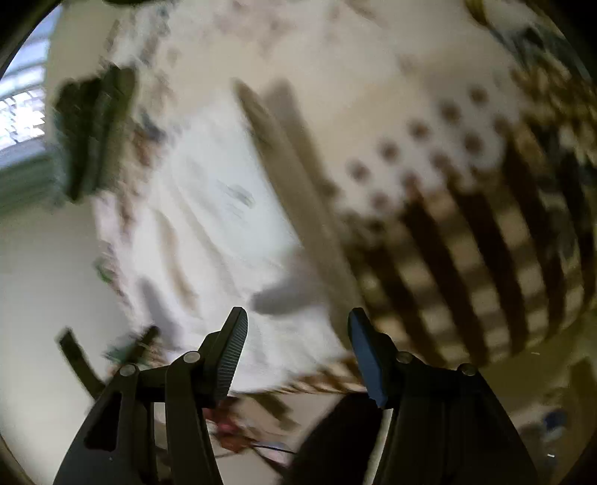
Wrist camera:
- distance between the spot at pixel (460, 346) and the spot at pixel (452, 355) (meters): 0.01
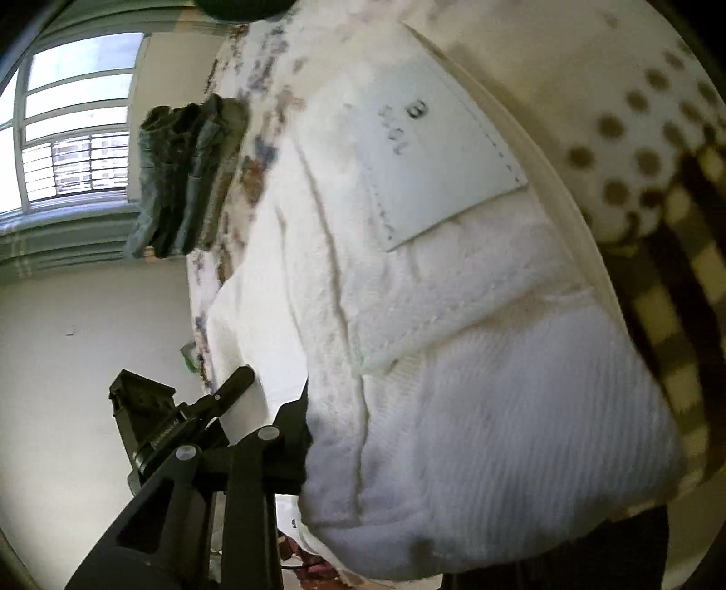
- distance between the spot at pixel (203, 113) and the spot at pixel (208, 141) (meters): 0.08
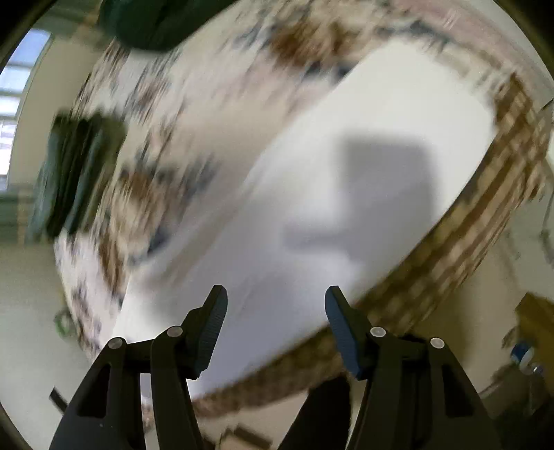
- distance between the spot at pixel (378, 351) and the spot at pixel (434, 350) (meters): 0.03
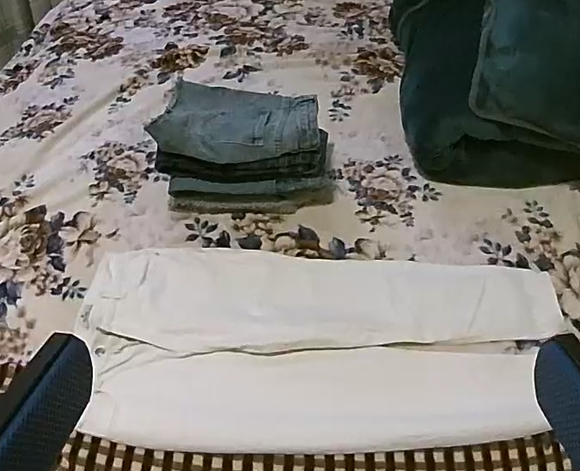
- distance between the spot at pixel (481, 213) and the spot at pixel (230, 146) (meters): 0.52
